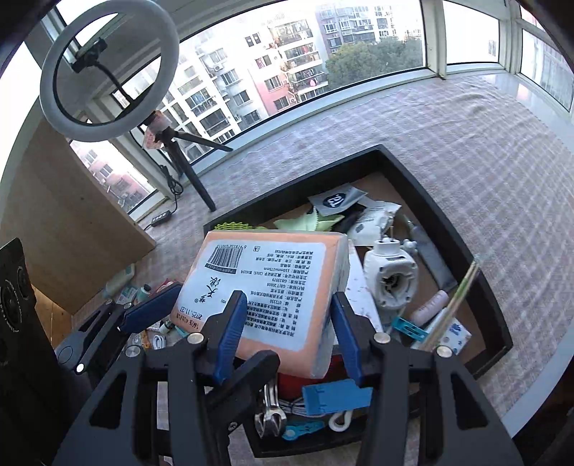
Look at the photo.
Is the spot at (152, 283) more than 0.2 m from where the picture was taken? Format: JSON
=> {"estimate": true}
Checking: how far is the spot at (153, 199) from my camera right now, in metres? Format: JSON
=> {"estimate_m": 0.499}
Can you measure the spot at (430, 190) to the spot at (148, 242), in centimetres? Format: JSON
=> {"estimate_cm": 55.9}
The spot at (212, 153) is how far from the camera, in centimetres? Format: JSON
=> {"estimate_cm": 49.4}
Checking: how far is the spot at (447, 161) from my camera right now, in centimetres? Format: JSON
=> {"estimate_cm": 30.6}
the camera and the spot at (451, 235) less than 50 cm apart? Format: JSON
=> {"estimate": true}
